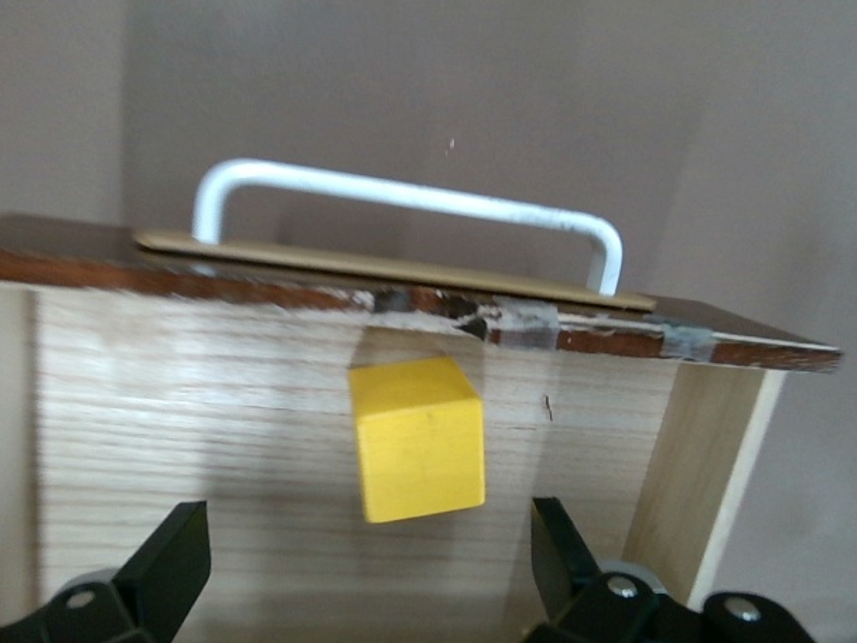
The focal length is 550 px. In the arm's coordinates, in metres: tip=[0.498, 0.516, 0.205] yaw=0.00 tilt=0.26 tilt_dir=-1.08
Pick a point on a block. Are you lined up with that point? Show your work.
Block: pixel (419, 438)
Where the gripper would land: (364, 444)
Offset right in the picture ≈ 0.019 m
Offset up in the picture ≈ 0.001 m
Picture right, in the arm's axes = (cos(yaw), sin(yaw)) = (cos(0.00), sin(0.00)) = (1.000, 0.000)
Picture up, in the arm's axes = (-sin(yaw), cos(yaw)) = (0.000, 1.000)
Move = offset right × picture right + offset up × picture up = 0.019 × (1.000, 0.000) + 0.001 × (0.000, 1.000) = (0.019, 0.001) m
Goal = tip + move = (0.498, 0.516) + (0.019, 0.001) = (0.517, 0.517) m
Distance to move = √(0.019² + 0.001²) = 0.019 m
Lined up (within 0.02 m)? 0.019 < 0.02, so yes
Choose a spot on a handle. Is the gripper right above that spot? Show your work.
Handle: pixel (405, 201)
Where the gripper would land: (364, 444)
Offset right in the picture ≈ 0.019 m
Offset up in the picture ≈ 0.082 m
Picture right, in the arm's axes = (cos(yaw), sin(yaw)) = (cos(0.00), sin(0.00)) = (1.000, 0.000)
Picture up, in the arm's axes = (-sin(yaw), cos(yaw)) = (0.000, 1.000)
Move = offset right × picture right + offset up × picture up = 0.019 × (1.000, 0.000) + 0.082 × (0.000, 1.000) = (0.019, 0.082) m
Goal = tip + move = (0.498, 0.516) + (0.019, 0.082) = (0.517, 0.598) m
Distance to move = √(0.019² + 0.082²) = 0.084 m
Lined up (within 0.02 m)? 0.084 ≥ 0.02, so no
